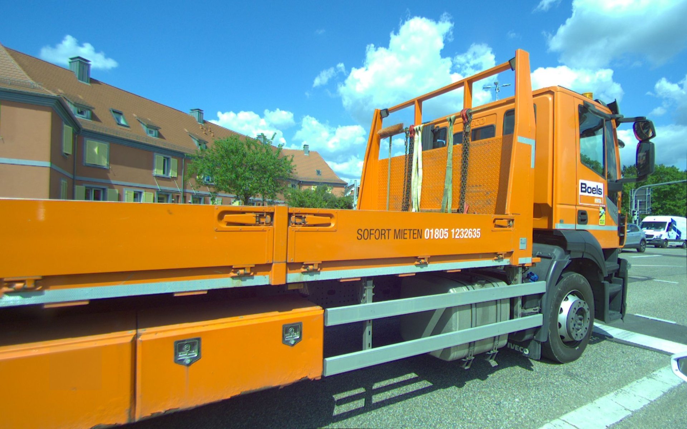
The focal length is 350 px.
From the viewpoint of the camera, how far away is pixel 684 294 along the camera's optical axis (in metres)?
7.11

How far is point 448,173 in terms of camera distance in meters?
4.02

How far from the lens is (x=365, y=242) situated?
2.26 m

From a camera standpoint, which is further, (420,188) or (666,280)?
(666,280)

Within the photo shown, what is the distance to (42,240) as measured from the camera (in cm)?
140

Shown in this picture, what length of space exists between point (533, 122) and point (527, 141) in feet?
0.56

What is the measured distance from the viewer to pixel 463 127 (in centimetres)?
377

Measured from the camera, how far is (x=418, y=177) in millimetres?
4453

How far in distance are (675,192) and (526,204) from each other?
93.2 metres

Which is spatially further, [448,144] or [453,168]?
[448,144]

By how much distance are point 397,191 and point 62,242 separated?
3958mm

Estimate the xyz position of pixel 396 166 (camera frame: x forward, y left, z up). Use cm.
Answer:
(483, -70, 67)

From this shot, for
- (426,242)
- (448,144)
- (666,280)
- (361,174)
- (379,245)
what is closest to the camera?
(379,245)

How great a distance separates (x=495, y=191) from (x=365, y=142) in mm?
2138

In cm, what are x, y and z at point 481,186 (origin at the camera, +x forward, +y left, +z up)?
(364, -139, 31)

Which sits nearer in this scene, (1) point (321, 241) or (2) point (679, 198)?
(1) point (321, 241)

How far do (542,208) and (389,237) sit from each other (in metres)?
2.26

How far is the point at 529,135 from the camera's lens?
377 cm

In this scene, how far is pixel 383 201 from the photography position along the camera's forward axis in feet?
16.9

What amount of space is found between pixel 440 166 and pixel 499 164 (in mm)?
783

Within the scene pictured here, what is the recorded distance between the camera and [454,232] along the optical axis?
2.64 m

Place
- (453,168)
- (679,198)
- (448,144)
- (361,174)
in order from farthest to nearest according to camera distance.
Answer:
(679,198) → (361,174) → (448,144) → (453,168)

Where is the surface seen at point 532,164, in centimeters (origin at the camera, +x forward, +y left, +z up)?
(317, -168, 45)
